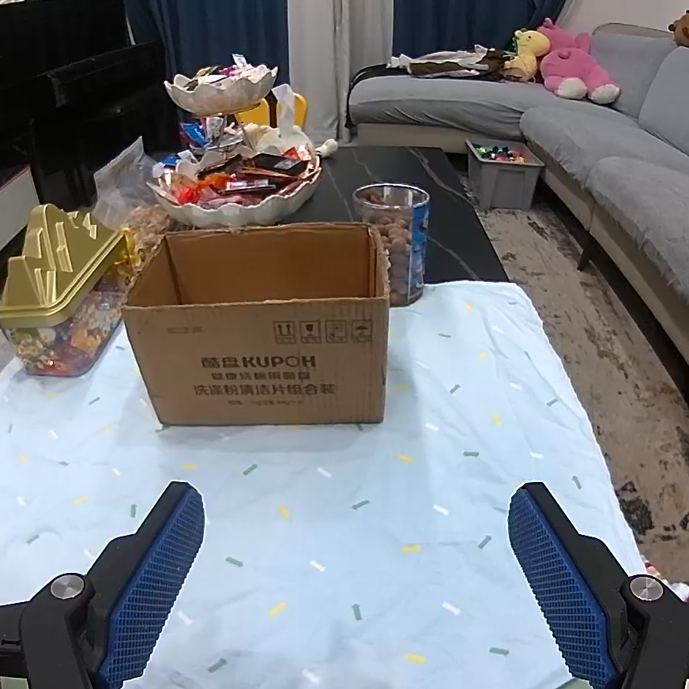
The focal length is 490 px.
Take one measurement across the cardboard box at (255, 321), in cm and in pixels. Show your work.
True size ≈ 20.7 cm
Edge pixels: (254, 228), (257, 424)
Size in pixels = √((257 − 254)² + (424 − 228)²) = 196 px
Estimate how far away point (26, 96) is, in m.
1.368
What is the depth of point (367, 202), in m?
0.571
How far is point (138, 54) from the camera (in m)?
2.027
